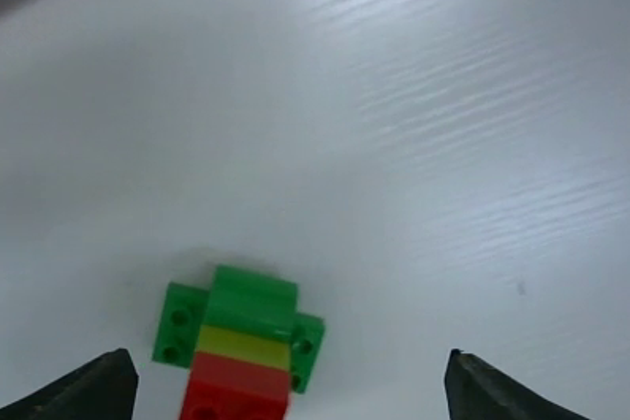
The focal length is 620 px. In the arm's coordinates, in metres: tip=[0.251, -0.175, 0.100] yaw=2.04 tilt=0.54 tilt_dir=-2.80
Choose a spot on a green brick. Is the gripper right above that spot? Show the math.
Green brick: pixel (252, 303)
Spot straight below the gripper: (278, 254)
Error right in the image ≈ -0.011 m
Error up in the image ≈ -0.012 m
Image right, in the arm's axes = (cos(yaw), sin(yaw)) = (cos(2.04), sin(2.04)) = (-0.452, 0.892)
Image up, in the arm's axes = (-sin(yaw), cos(yaw)) = (-0.892, -0.452)
Move = error right * image right + error up * image up = -0.011 * (-0.452, 0.892) + (-0.012) * (-0.892, -0.452) = (0.016, -0.004) m
Target = tip + move = (0.251, -0.175) + (0.016, -0.004) = (0.267, -0.179) m
Distance to move = sqrt(0.016^2 + (-0.004)^2) = 0.016 m
Lined up (within 0.02 m)? 0.016 < 0.02, so yes
